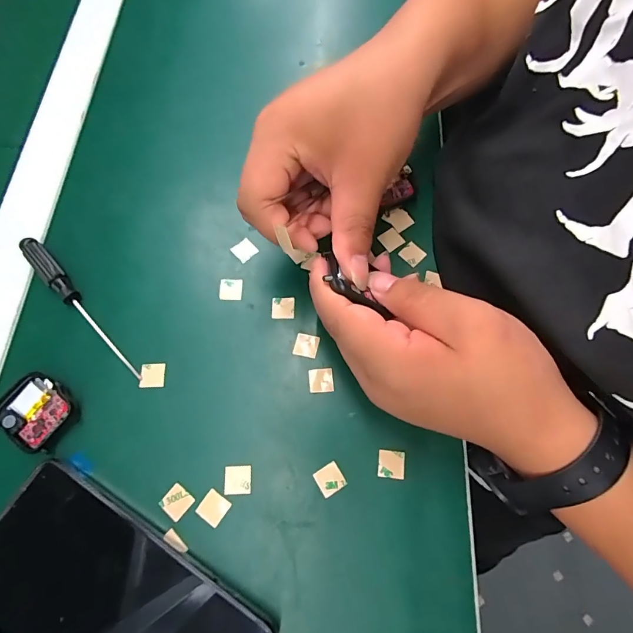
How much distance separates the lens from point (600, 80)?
191mm

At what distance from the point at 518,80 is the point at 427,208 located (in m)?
0.092

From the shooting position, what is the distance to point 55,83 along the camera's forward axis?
1.138 ft

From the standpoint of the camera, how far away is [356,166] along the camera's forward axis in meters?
0.211

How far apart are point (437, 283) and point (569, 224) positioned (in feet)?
0.294

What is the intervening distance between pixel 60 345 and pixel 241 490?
15.2 centimetres

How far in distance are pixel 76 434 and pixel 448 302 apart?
23.0cm

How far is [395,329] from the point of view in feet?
0.640

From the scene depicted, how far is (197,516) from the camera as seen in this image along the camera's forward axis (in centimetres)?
22.9

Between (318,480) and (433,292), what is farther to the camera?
(318,480)

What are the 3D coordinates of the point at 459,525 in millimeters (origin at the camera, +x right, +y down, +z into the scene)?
(81, 118, 225)

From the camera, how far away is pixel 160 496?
9.17 inches

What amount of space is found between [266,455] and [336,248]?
130 millimetres

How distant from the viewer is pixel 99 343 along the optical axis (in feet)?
0.866

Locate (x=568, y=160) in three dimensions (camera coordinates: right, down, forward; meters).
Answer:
(0.134, -0.082, 0.211)

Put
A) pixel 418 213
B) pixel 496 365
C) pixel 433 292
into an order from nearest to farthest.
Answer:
pixel 496 365 → pixel 433 292 → pixel 418 213

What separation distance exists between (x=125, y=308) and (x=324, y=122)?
17.8 centimetres

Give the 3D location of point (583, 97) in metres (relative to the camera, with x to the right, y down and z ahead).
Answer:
(0.134, -0.110, 0.201)

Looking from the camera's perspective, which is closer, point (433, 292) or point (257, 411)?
point (433, 292)

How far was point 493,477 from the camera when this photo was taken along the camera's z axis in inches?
8.57

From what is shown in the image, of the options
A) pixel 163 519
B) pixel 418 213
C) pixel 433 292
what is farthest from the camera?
pixel 418 213

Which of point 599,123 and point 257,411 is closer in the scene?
point 599,123

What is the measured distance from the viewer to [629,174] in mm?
179
